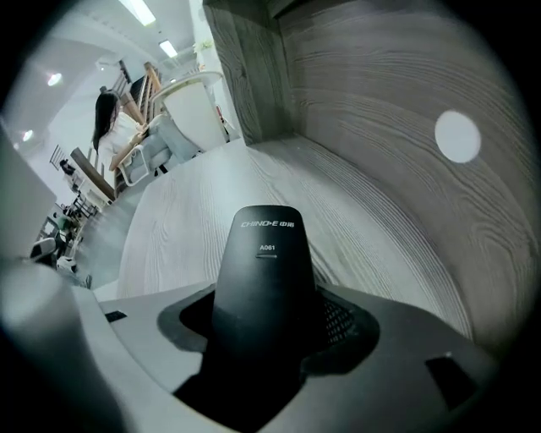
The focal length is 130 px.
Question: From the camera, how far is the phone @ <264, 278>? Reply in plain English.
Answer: Around 7.9 cm.

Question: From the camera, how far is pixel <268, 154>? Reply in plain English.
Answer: Around 24.8 cm.

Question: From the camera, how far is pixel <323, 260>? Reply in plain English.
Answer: Around 11.8 cm.

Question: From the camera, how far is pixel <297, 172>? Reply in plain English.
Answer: Around 20.0 cm.

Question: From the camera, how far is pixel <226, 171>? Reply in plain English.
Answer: Around 23.7 cm.

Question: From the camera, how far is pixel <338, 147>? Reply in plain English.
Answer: Around 19.3 cm.

